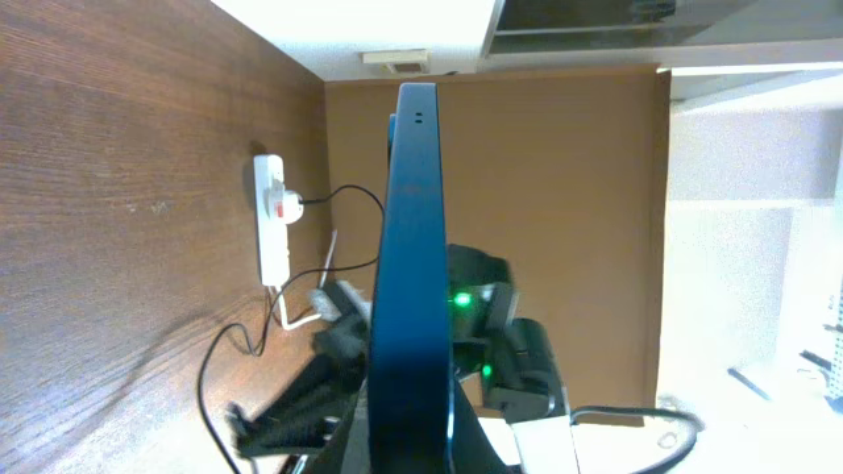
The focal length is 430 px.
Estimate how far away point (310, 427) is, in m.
0.29
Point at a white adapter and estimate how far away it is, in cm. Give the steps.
Position in the image: (279, 208)
Edges: (276, 156), (283, 284)
Apparent span = √((283 − 276)² + (284 − 156)²) = 128 px
Actual span ≈ 20.9 cm
Depth = focal length × actual span / apparent span = 430 × 20.9 / 128 = 70.2 cm
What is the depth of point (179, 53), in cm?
47.6
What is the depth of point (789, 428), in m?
2.43
